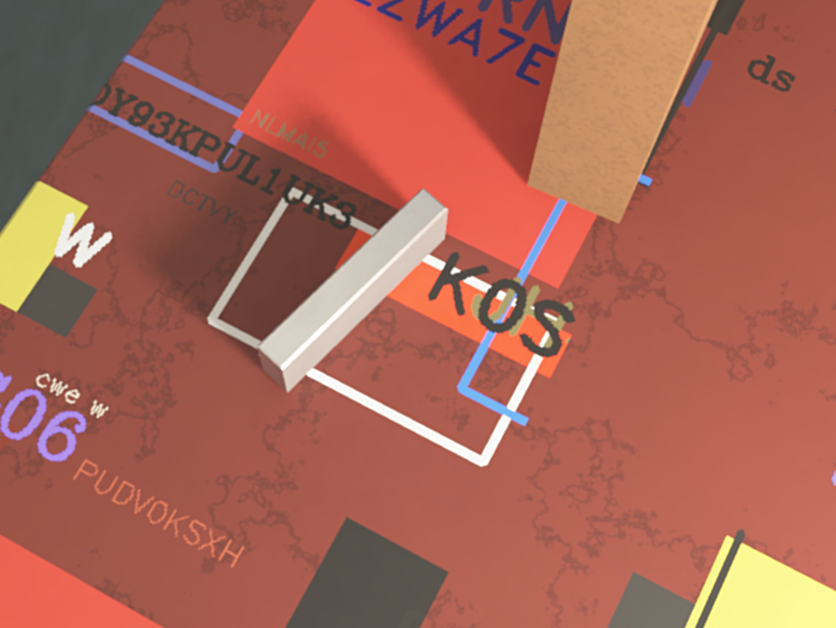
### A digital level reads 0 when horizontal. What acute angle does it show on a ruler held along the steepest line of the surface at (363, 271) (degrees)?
0

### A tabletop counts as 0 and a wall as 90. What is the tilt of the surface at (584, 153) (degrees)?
90

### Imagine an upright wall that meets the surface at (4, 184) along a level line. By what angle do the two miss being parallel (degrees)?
0

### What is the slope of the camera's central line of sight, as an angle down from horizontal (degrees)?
70

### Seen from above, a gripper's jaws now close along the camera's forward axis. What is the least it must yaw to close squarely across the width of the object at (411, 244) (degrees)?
47

